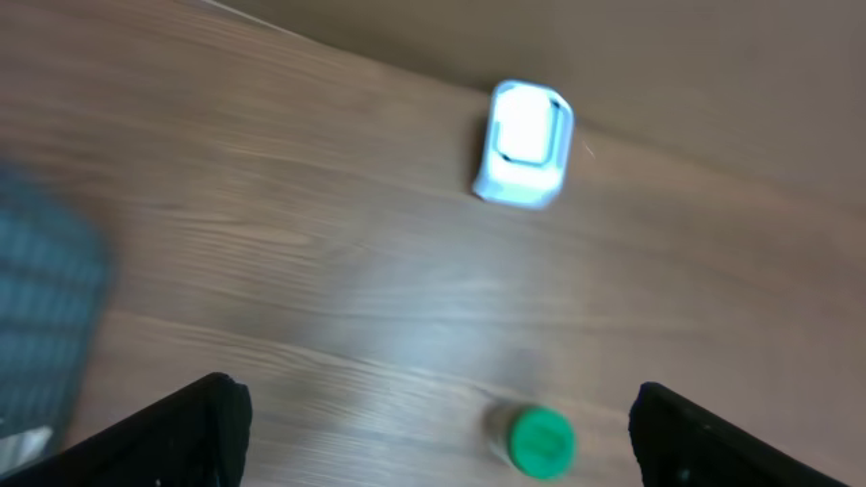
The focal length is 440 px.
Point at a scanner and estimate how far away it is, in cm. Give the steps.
Pixel: (522, 146)
Edge pixels: (513, 204), (540, 85)
Size in pixels = √((540 − 513)² + (204 − 85)²) = 122 px
Real size ≈ 14.3 cm
Depth = focal length × real size ÷ size in pixels = 440 × 14.3 ÷ 122 = 51.6 cm
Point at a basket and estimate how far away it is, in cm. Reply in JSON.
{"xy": [39, 318], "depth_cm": 33.0}
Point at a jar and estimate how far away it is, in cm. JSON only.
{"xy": [543, 443], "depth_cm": 42.3}
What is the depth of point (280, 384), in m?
0.463
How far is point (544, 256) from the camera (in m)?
0.563
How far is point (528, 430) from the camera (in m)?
0.422
